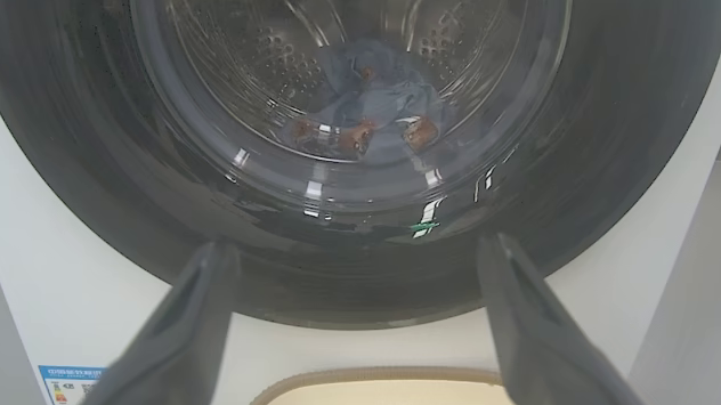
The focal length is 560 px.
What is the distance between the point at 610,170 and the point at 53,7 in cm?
39.6

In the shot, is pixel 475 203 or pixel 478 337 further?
pixel 478 337

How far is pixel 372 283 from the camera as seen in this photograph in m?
0.445

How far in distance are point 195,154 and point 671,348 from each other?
0.710 metres

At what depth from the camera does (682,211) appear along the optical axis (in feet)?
1.507

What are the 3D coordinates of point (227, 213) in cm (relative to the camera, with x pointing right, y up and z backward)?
(-10.0, -0.9, -43.1)

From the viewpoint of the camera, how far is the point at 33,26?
34.9 cm

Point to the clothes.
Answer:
(374, 95)

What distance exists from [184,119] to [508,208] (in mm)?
256

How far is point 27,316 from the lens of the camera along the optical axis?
504 mm

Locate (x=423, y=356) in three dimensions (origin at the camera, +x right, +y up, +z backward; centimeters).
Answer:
(6.3, -14.9, -53.9)

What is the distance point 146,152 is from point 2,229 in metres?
0.155

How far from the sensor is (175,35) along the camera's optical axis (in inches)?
15.98

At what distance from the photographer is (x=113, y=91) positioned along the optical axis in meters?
0.393

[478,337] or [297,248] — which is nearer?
[297,248]

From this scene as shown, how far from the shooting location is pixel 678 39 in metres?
0.352

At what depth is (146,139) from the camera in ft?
1.343

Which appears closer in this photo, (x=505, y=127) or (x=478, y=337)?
(x=505, y=127)
